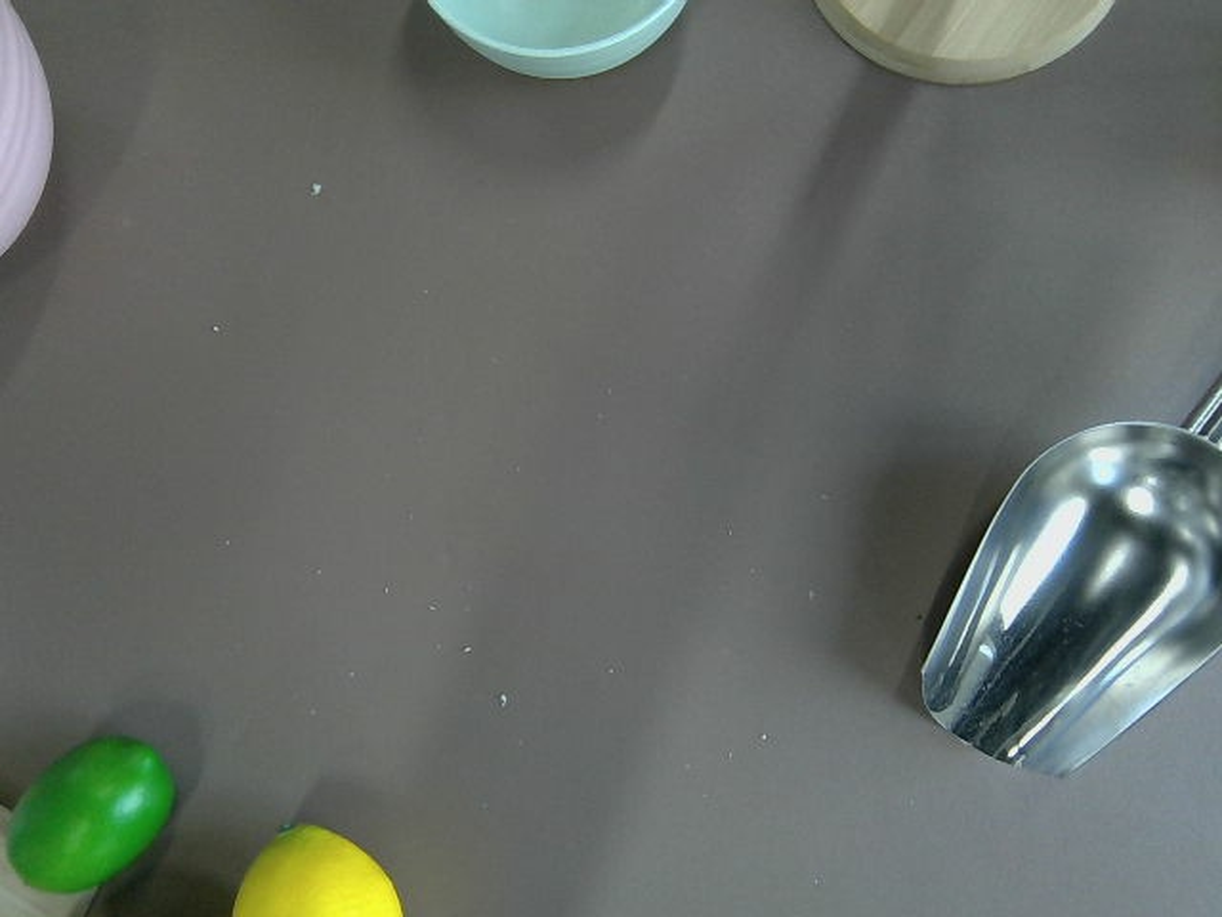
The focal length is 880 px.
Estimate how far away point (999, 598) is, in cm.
35.1
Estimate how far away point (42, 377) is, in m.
0.427
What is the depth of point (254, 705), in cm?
39.8
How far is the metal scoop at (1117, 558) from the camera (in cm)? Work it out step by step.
Physical size ~ 15.1 cm
Edge pixels: (1015, 765), (1189, 416)
Apparent size = sqrt((1189 - 1015)**2 + (765 - 416)**2) = 390 px
Depth = focal length * physical size / apparent size = 880 * 15.1 / 390 = 34.1 cm
